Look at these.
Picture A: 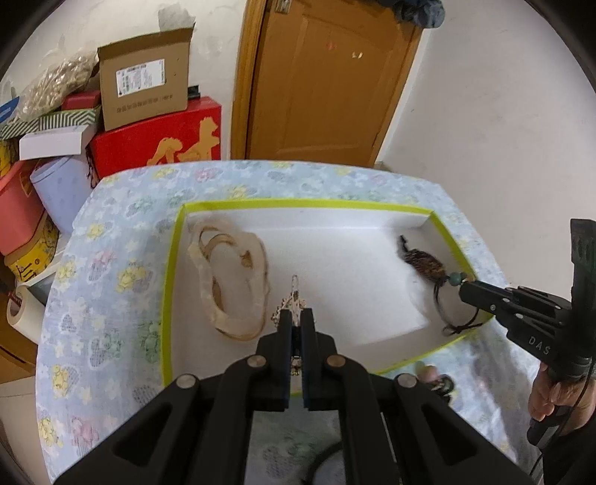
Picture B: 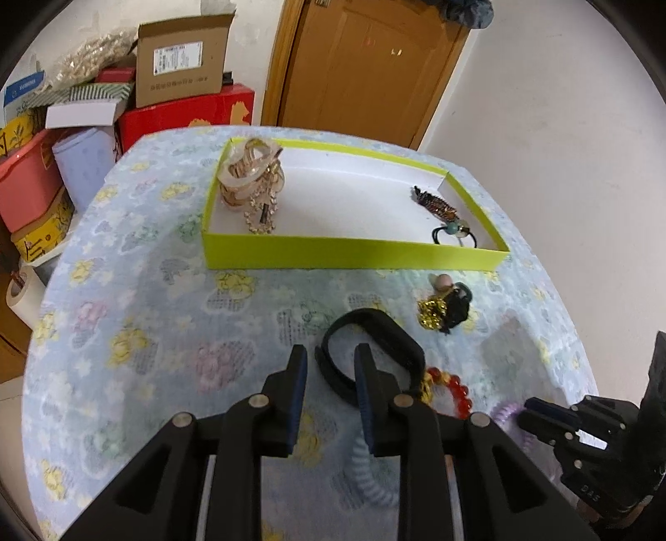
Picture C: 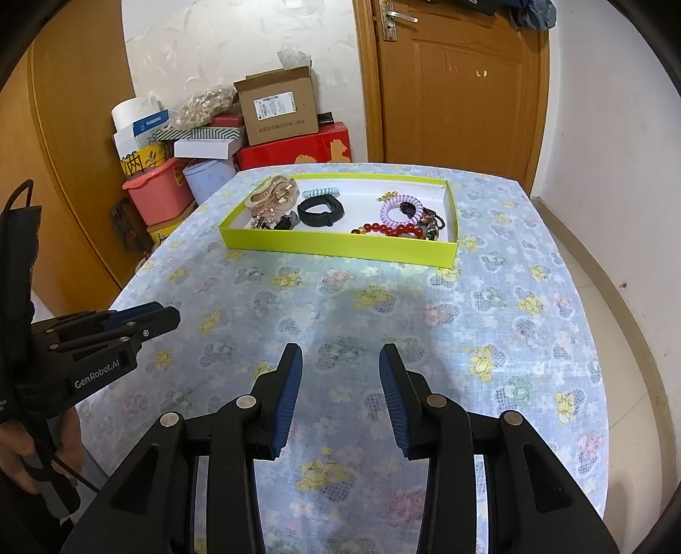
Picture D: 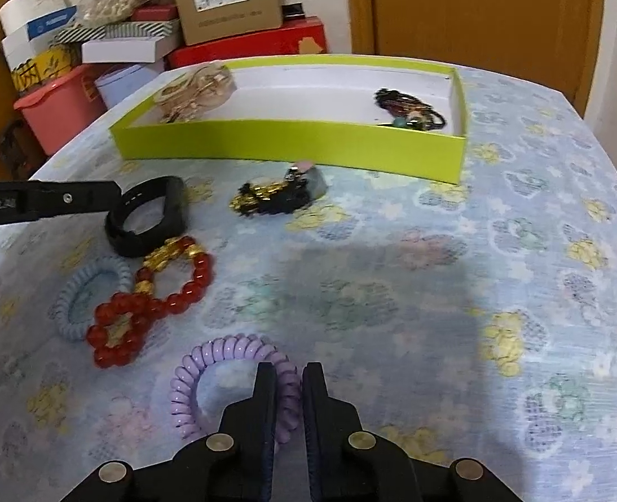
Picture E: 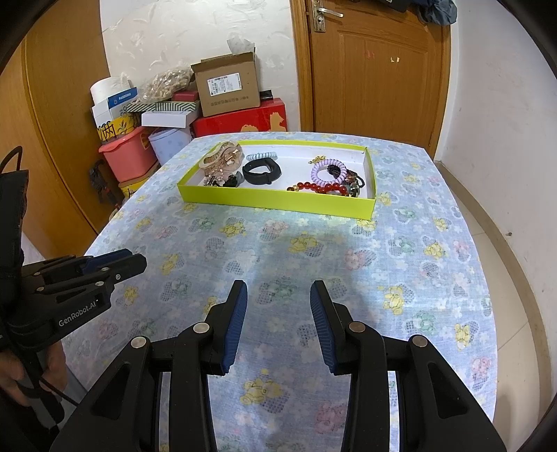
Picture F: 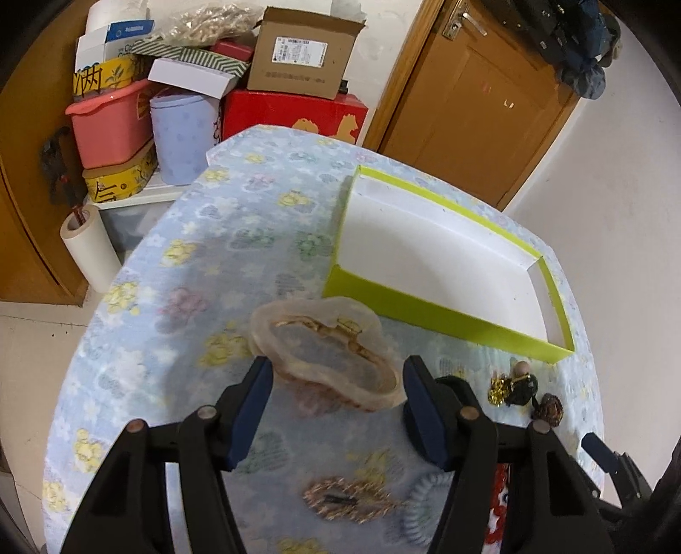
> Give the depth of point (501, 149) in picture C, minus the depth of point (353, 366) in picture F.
780 mm
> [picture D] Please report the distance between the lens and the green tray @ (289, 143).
218 mm
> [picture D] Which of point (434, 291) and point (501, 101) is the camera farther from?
point (501, 101)
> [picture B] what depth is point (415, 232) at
239 mm
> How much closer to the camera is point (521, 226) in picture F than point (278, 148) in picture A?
521 mm
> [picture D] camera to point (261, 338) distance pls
139 mm
